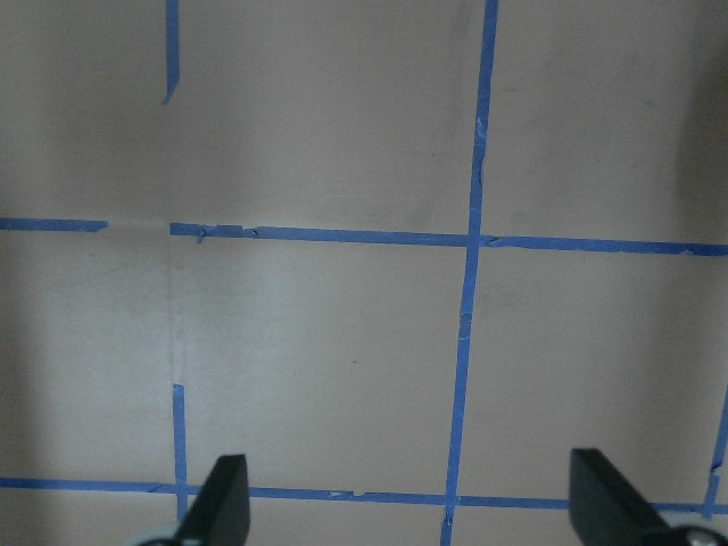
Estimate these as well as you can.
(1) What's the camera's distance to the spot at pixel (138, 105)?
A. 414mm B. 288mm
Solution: A
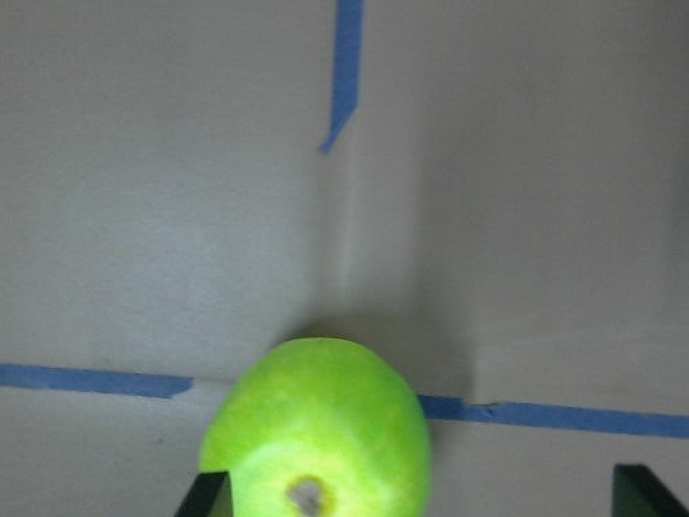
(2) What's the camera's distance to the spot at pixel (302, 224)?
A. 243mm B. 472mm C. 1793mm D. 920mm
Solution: A
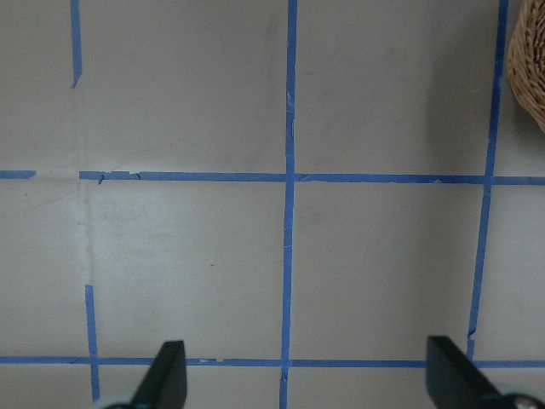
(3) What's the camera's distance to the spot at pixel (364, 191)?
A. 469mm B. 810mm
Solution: A
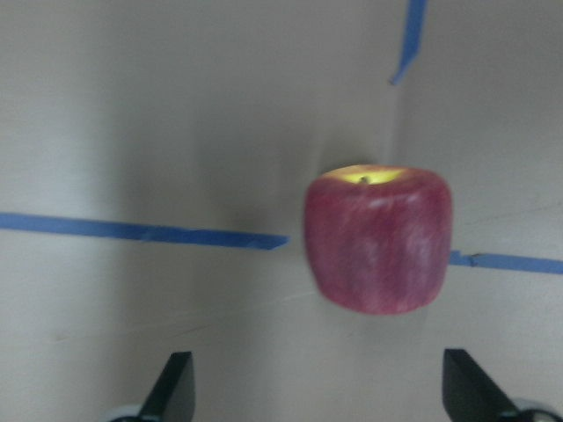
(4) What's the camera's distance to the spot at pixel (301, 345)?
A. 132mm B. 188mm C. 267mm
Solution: C
